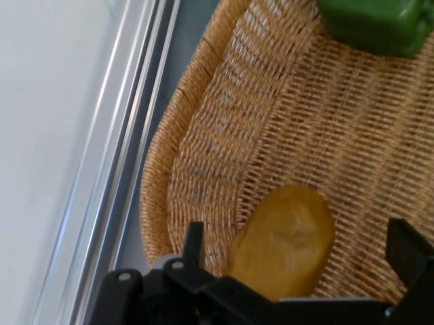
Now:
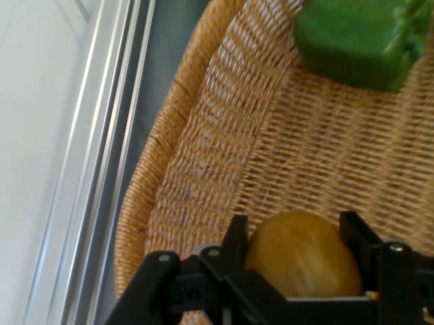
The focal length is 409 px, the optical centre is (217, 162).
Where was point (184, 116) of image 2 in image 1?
[210, 72]
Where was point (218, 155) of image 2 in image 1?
[239, 113]
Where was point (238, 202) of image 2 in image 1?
[256, 157]
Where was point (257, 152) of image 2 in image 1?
[276, 112]
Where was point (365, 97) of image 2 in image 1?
[383, 62]
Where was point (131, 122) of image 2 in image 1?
[156, 91]
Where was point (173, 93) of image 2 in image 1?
[201, 50]
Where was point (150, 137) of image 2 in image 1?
[177, 89]
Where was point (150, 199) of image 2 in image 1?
[175, 146]
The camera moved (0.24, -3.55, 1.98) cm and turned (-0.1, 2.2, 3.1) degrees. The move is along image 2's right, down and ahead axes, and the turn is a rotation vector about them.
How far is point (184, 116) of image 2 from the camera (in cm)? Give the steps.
Same point in image 1: (210, 72)
Lens distortion: small
Without the rotation = (210, 72) rotated by (0.1, -2.2, -3.1) degrees = (189, 72)
Shift in y = 72 - 116 = -44 px
Pixels from centre = 72 - 162 = -90 px
Depth = (focal length * move down - pixels from centre * move ahead) / shift = (409 * (-3.55) - (-90) * 1.98) / (-44) = (-1451.95 - (-178.2)) / (-44) = -1273.75 / (-44) = 28.9 cm
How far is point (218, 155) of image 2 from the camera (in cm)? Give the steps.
Same point in image 1: (239, 113)
Lens distortion: small
Without the rotation = (239, 113) rotated by (0.1, -2.2, -3.1) degrees = (221, 112)
Shift in y = 112 - 155 = -43 px
Pixels from centre = 112 - 162 = -50 px
Depth = (focal length * move down - pixels from centre * move ahead) / shift = (409 * (-3.55) - (-50) * 1.98) / (-43) = (-1451.95 - (-99)) / (-43) = -1352.95 / (-43) = 31.5 cm
